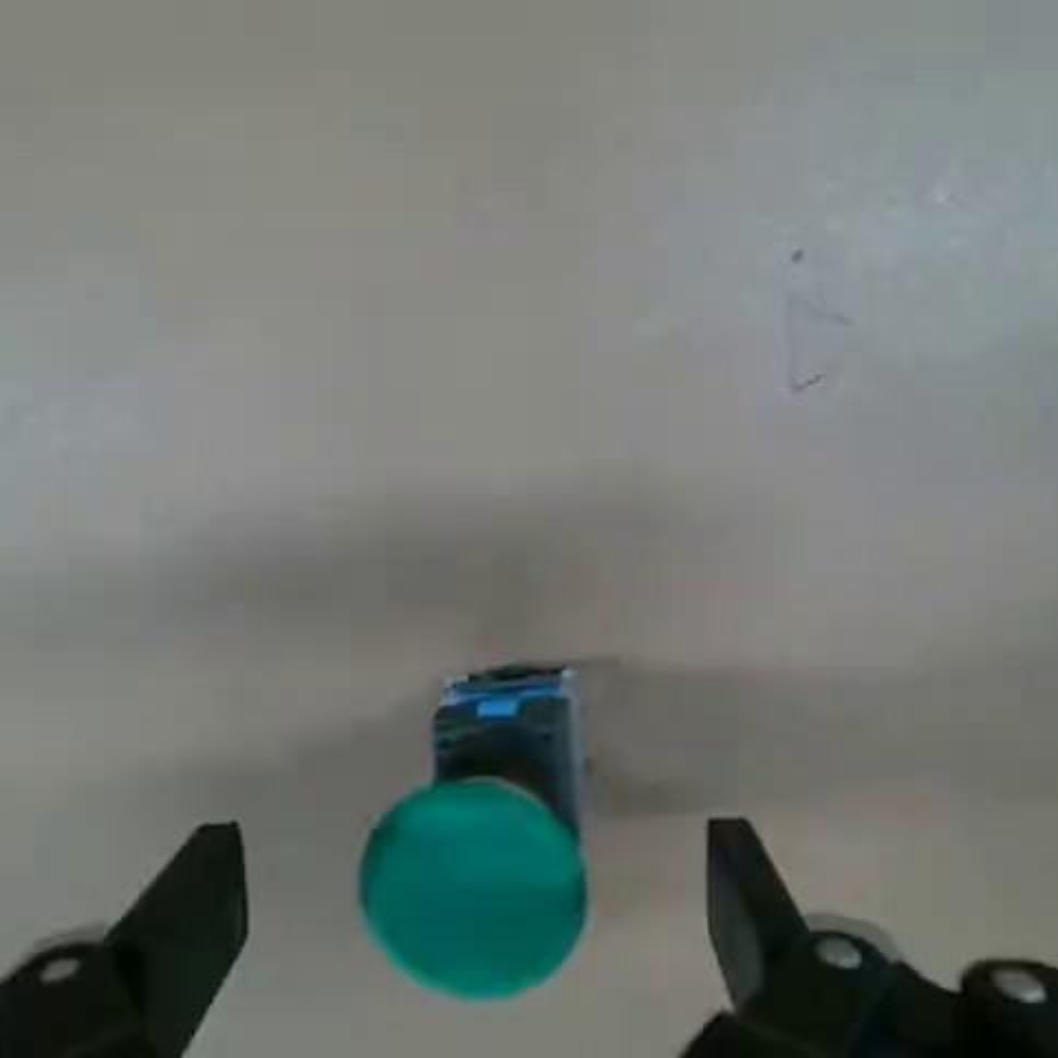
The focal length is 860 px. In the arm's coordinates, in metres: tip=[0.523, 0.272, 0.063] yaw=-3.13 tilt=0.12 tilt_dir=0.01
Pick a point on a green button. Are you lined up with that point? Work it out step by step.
Green button: pixel (472, 880)
Spot straight below the gripper: (482, 831)
Gap right in the image ≈ 0.001 m
Gap up in the image ≈ -0.001 m
Image right, in the arm's axes = (cos(yaw), sin(yaw)) = (cos(-3.13), sin(-3.13)) = (-1.000, -0.012)
Image up, in the arm's axes = (-sin(yaw), cos(yaw)) = (0.012, -1.000)
Move = gap right · image right + gap up · image up = 0.001 · (-1.000, -0.012) + (-0.001) · (0.012, -1.000) = (-0.001, 0.001) m
Target = tip + move = (0.523, 0.272) + (-0.001, 0.001) = (0.522, 0.273) m
Length of the move = √((-0.001)² + 0.001²) = 0.001 m
Lined up (within 0.02 m)? 0.001 < 0.02, so yes
